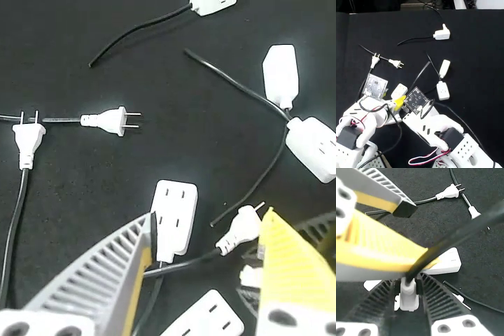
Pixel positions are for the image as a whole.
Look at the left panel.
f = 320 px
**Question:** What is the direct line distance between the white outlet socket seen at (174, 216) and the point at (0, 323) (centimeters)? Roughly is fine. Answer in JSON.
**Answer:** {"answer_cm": 16}

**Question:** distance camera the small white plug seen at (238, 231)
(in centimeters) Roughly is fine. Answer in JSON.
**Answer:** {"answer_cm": 22}

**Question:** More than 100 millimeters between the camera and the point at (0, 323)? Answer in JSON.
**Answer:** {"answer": false}

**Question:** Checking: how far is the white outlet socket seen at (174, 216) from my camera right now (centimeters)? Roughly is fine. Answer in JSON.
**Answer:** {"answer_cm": 22}

